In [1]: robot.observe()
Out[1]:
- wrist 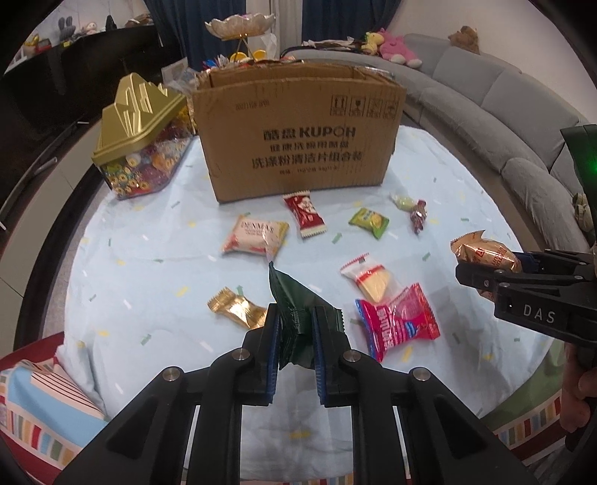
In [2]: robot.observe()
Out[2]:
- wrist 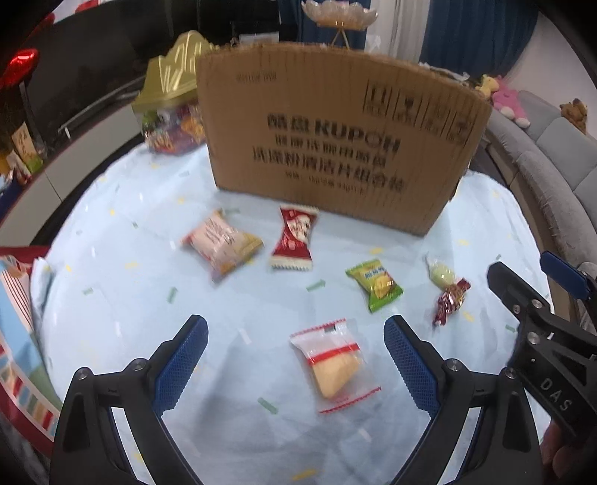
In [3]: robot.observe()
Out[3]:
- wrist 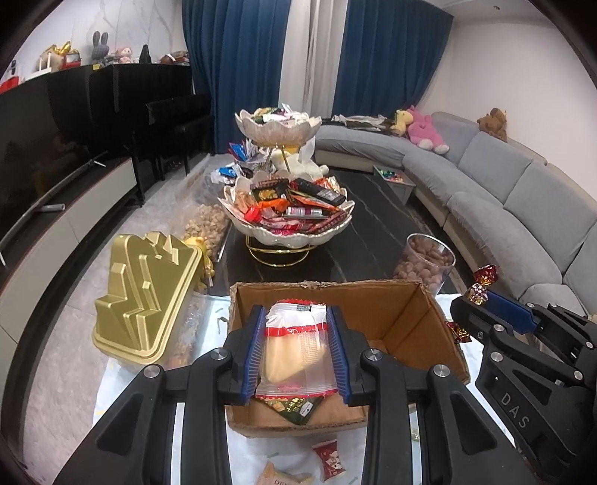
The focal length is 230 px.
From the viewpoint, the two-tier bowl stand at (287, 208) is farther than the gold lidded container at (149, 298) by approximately 20.2 cm.
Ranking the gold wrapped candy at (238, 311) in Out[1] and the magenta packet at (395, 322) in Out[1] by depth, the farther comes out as the gold wrapped candy.
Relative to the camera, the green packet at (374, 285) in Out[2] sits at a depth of 16.4 cm.
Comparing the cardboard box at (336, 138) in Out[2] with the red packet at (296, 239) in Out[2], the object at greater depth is the red packet.
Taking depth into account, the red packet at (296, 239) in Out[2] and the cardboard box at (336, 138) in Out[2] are 8.6 cm apart.
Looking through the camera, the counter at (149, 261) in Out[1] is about 23.4 cm away.
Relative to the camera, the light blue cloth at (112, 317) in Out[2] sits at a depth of 15.0 cm.
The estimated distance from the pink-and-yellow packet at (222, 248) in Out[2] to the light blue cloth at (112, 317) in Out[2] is 12.5 cm.
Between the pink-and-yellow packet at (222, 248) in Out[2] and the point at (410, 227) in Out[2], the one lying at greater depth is the point at (410, 227) in Out[2].
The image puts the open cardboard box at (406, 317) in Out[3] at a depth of 28.8 cm.
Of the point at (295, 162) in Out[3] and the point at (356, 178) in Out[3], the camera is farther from the point at (356, 178) in Out[3].
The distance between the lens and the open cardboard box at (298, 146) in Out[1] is 23.4 cm.
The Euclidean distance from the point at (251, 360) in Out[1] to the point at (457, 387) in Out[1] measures 20.8 cm.
